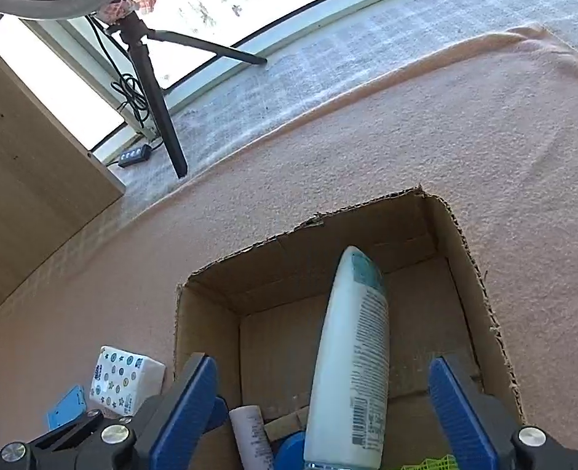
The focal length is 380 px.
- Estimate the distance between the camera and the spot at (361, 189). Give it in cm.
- around 28.1 cm
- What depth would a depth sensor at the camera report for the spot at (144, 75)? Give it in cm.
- around 36.5 cm
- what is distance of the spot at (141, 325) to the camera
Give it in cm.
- around 33.1 cm
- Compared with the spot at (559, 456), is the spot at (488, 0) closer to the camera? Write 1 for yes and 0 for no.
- 0
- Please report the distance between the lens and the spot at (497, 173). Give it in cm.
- around 23.0 cm
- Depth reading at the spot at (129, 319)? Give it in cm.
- around 34.5 cm
